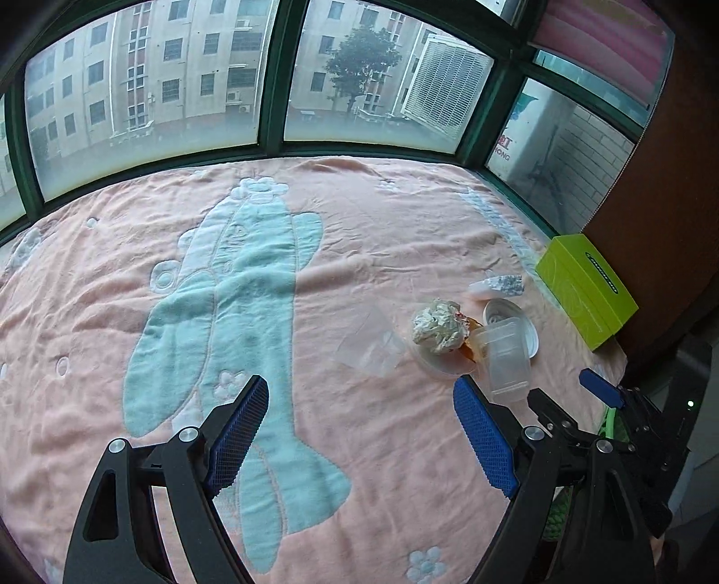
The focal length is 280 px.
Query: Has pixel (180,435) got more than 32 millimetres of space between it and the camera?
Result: Yes.
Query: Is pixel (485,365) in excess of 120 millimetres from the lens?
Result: Yes.
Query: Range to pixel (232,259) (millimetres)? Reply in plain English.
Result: From where the picture was taken, pixel (232,259) is about 313 millimetres away.
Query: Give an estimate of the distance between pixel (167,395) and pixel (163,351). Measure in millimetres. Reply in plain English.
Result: The distance of pixel (167,395) from pixel (163,351) is about 46 millimetres.
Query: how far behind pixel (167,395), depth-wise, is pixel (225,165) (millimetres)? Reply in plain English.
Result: In this image, pixel (225,165) is behind pixel (167,395) by roughly 243 millimetres.
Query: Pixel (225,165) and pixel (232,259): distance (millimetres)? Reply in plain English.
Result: A straight line from pixel (225,165) to pixel (232,259) would be 269 millimetres long.
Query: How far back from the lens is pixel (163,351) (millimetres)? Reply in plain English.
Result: The distance between the lens and pixel (163,351) is 221 millimetres.
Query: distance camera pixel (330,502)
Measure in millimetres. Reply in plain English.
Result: In this image, the depth of pixel (330,502) is roughly 179 millimetres.
